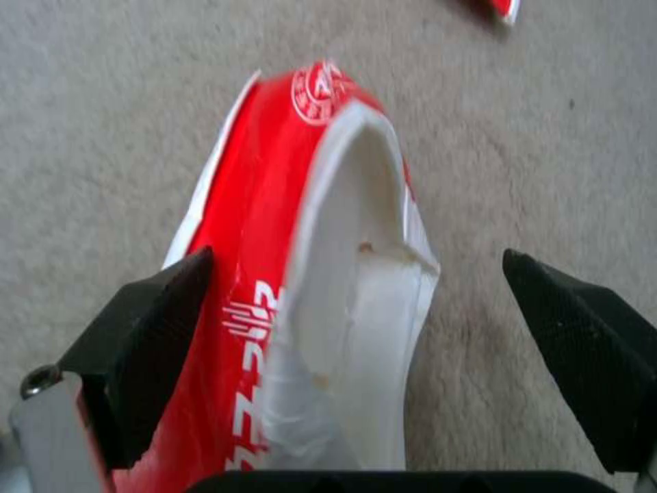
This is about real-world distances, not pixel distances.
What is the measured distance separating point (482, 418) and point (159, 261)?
0.527 ft

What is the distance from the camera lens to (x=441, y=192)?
19.7 centimetres

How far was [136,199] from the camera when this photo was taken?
0.547 ft

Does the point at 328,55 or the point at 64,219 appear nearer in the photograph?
the point at 64,219

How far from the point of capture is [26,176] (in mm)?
162

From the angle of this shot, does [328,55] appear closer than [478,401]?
No

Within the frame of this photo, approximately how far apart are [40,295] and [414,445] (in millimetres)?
170

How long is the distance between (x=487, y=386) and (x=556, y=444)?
3.6cm

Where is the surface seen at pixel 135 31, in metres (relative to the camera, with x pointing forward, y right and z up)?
(0.207, -0.121, 0.101)

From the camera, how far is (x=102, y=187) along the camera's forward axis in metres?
0.17

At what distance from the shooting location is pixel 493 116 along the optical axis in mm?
229

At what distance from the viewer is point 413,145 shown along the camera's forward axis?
8.16 inches

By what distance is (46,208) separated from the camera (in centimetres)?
15.8

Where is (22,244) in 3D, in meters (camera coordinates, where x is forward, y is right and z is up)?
(0.151, -0.139, 0.001)

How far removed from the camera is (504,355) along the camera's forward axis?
0.17m

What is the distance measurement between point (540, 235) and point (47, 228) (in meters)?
0.26
